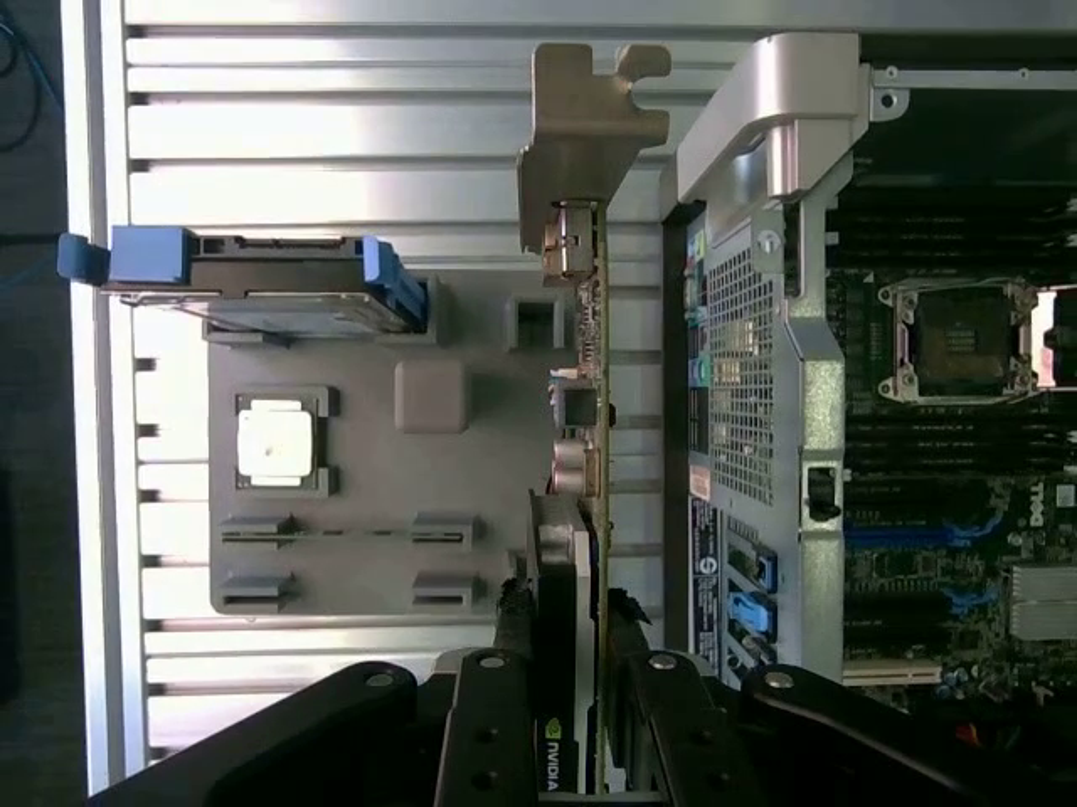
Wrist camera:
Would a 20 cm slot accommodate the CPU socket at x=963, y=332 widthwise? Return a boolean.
true
